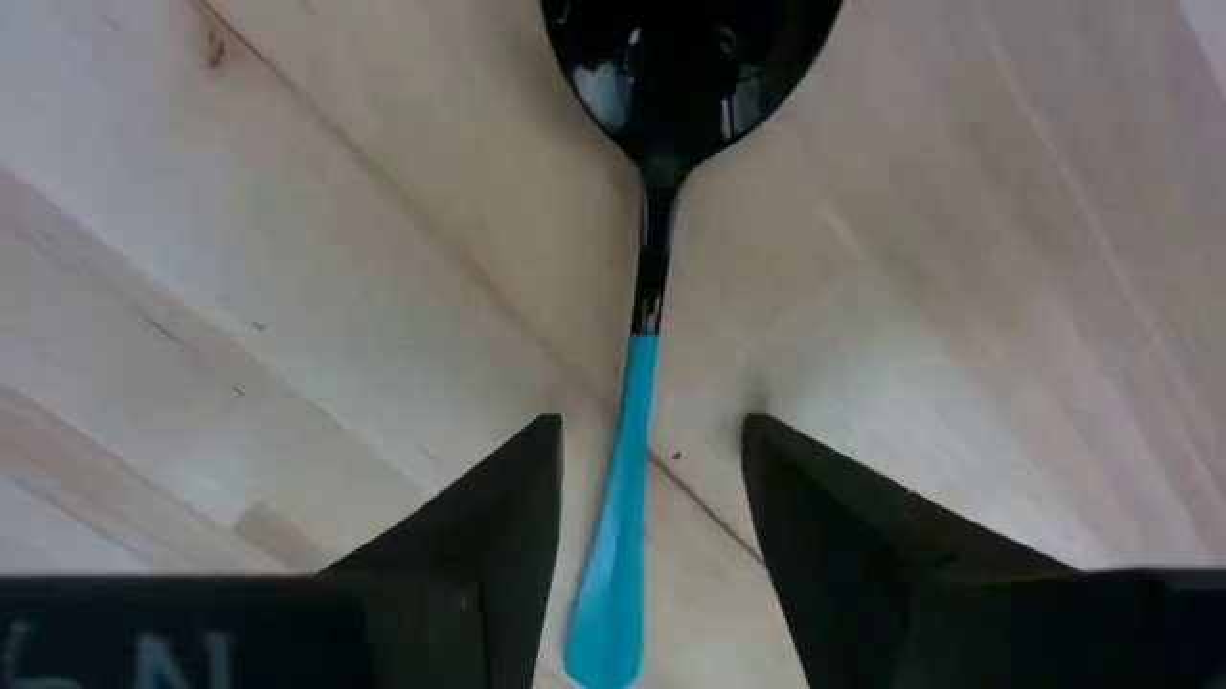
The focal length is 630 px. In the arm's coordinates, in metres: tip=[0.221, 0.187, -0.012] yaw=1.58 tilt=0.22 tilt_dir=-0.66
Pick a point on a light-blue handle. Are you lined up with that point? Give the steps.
Light-blue handle: pixel (606, 613)
Spot straight below the gripper: (669, 444)
Error right in the picture ~ -0.009 m
Error up in the picture ~ -0.028 m
Picture right, in the arm's axes = (cos(yaw), sin(yaw)) = (cos(1.58), sin(1.58)) = (-0.009, 1.000)
Picture up, in the arm's axes = (-sin(yaw), cos(yaw)) = (-1.000, -0.009)
Move = error right * picture right + error up * picture up = -0.009 * (-0.009, 1.000) + (-0.028) * (-1.000, -0.009) = (0.028, -0.009) m
Goal = tip + move = (0.221, 0.187) + (0.028, -0.009) = (0.249, 0.178) m
Distance to move = sqrt(0.028**2 + (-0.009)**2) = 0.029 m
Lined up (within 0.02 m)? 0.029 >= 0.02, so no
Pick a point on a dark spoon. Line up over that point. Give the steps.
Dark spoon: pixel (682, 67)
Spot straight below the gripper: (669, 444)
Error right in the picture ~ -0.001 m
Error up in the picture ~ 0.063 m
Picture right, in the arm's axes = (cos(yaw), sin(yaw)) = (cos(1.58), sin(1.58)) = (-0.009, 1.000)
Picture up, in the arm's axes = (-sin(yaw), cos(yaw)) = (-1.000, -0.009)
Move = error right * picture right + error up * picture up = -0.001 * (-0.009, 1.000) + 0.063 * (-1.000, -0.009) = (-0.063, -0.002) m
Goal = tip + move = (0.221, 0.187) + (-0.063, -0.002) = (0.158, 0.185) m
Distance to move = sqrt((-0.063)**2 + (-0.002)**2) = 0.063 m
Lined up already (within 0.02 m)? 0.063 >= 0.02, so no
